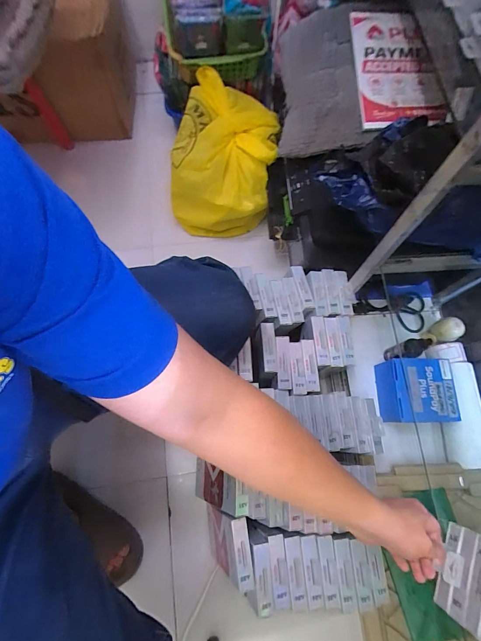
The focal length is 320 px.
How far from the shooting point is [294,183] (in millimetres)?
756

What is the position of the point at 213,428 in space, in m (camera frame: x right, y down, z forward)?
(-0.025, 0.098, 0.292)

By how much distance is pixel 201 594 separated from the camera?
0.650 meters

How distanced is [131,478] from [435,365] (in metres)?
0.715

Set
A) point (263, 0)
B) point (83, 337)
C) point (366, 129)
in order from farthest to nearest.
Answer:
point (263, 0)
point (366, 129)
point (83, 337)

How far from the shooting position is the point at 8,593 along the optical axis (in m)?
0.331

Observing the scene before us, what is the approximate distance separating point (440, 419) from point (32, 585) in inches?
27.58

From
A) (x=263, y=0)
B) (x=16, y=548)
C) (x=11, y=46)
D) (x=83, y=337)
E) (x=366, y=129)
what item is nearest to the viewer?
(x=83, y=337)

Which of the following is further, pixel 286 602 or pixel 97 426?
pixel 97 426

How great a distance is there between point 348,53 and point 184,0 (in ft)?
1.529

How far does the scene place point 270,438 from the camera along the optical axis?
305mm

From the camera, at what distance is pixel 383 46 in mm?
709

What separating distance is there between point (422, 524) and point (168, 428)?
366 millimetres

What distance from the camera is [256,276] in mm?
694

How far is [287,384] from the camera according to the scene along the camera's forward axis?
61.3 centimetres

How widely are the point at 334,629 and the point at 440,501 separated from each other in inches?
13.07

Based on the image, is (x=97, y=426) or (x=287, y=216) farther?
(x=287, y=216)

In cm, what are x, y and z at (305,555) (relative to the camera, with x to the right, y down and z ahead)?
(10.8, 38.6, 52.8)

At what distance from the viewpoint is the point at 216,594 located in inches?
27.51

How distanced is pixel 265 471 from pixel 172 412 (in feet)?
0.420

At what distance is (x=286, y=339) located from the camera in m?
0.636

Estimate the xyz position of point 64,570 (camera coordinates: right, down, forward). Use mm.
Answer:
(-204, 289, 370)

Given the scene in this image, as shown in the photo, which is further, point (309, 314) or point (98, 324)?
point (309, 314)
